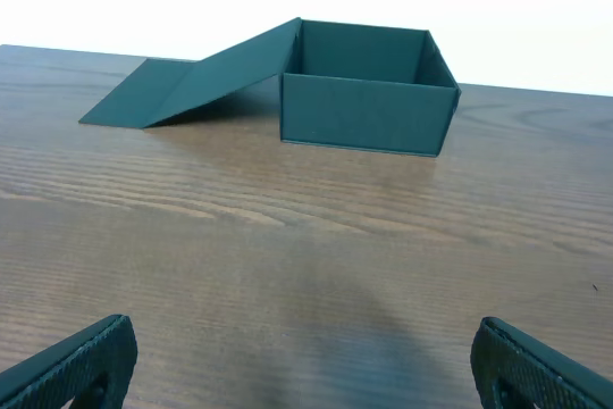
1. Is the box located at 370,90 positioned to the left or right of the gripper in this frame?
Right.
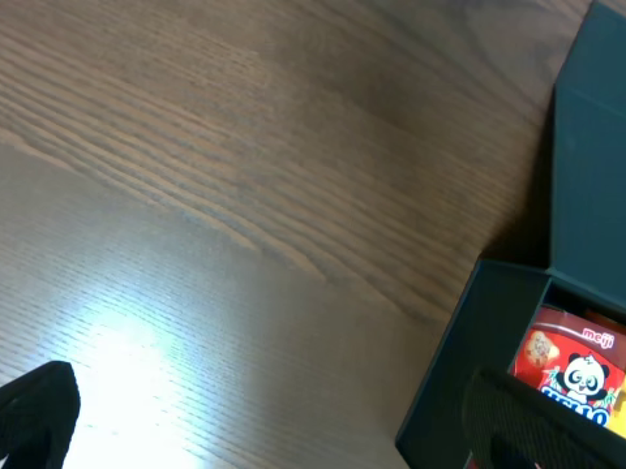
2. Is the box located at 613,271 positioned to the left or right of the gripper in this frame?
Right.
